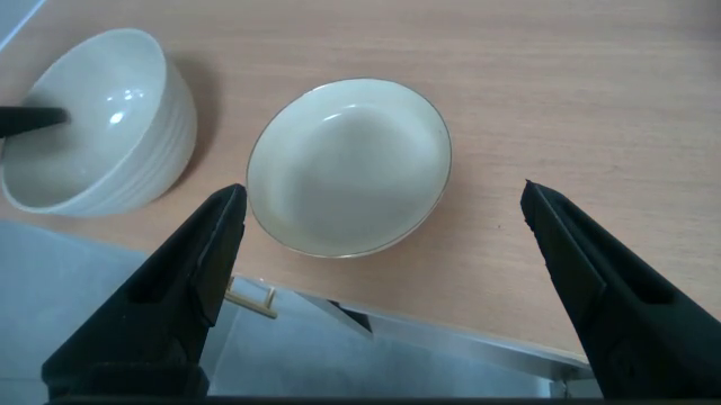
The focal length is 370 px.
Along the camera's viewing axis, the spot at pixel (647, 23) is 29.5 centimeters out.
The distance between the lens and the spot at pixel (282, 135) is 28.9 centimeters.
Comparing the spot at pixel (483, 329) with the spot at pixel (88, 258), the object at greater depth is the spot at pixel (88, 258).
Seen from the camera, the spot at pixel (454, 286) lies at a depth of 21.8 centimeters.
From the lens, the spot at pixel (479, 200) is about 24.3 centimeters away.
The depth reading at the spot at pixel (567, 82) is 28.0 centimeters.
